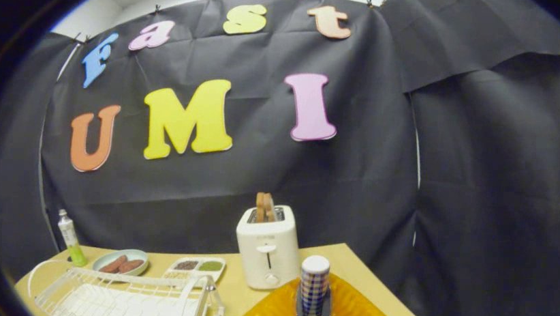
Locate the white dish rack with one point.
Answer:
(127,309)

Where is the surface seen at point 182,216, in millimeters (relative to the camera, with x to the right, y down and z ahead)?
(-363, 222, 715)

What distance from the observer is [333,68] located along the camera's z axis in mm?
803

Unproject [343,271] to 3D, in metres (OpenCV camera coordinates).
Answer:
(0.144, 0.306, 0.440)

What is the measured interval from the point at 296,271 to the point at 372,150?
0.599 meters

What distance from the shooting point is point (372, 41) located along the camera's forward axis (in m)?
0.821

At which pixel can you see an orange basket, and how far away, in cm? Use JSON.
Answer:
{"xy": [348, 312], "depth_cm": 7.5}

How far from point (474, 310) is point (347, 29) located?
1.403 m

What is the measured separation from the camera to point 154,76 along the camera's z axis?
0.732 m

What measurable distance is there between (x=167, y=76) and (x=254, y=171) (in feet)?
1.906

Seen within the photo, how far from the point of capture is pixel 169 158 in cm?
73.9

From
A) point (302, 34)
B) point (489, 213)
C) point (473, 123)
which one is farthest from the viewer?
point (302, 34)

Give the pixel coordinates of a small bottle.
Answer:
(70, 236)

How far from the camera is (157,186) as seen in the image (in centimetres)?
71.8

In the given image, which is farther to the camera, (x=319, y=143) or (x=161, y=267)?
(x=319, y=143)

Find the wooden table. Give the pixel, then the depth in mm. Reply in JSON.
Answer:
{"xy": [362, 275], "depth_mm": 401}

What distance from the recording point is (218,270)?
1.573ft

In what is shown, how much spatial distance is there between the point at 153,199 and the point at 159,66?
2.017 ft

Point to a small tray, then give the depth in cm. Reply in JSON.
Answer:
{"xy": [196, 269], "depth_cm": 48.6}

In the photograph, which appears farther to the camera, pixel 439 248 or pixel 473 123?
pixel 439 248

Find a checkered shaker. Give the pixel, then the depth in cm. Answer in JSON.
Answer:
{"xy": [315, 282], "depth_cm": 8.9}

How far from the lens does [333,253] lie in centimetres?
56.1

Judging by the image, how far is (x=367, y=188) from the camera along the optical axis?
2.562 feet
